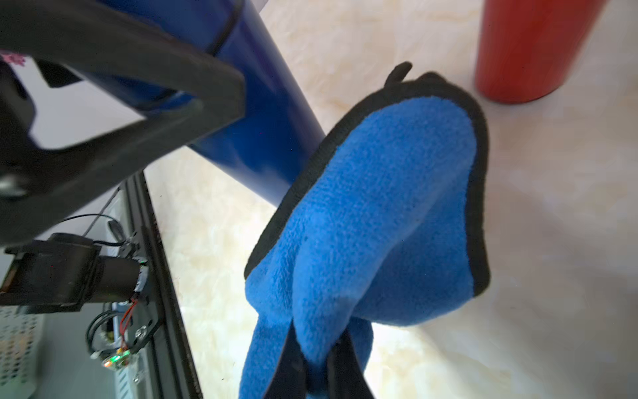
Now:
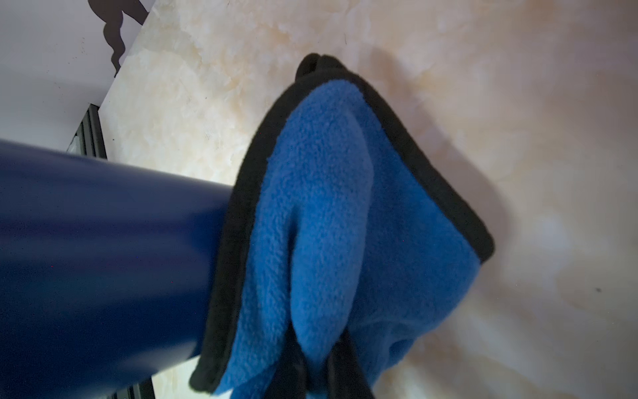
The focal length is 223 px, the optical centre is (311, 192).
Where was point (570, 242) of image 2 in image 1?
[491, 289]
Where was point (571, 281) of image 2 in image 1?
[493, 313]
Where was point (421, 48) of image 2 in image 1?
hidden
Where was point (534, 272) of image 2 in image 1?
[474, 308]
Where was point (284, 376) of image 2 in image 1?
on the gripper
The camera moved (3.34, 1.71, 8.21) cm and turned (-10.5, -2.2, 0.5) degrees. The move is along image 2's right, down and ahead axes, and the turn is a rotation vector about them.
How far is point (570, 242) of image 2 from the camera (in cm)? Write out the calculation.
Match in image 1: (491, 289)
Lens distortion: small
Without the rotation = (491, 289) rotated by (10.5, 2.2, -0.5) degrees = (495, 244)
Parallax in x = 495 − 570 = -75 px
Pixels from centre = 495 − 311 = 184 px
Depth = (focal length × move right − pixels from centre × move ahead) ÷ parallax = (223 × 3.34 − 184 × 8.21) ÷ (-75) = (744.82 − 1510.64) ÷ (-75) = -765.82 ÷ (-75) = 10.2 cm
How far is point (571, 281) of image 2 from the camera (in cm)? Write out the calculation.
Match in image 1: (493, 313)
Lens distortion: small, but non-square pixels can throw off triangulation
Depth by eye ≈ 10.0 cm
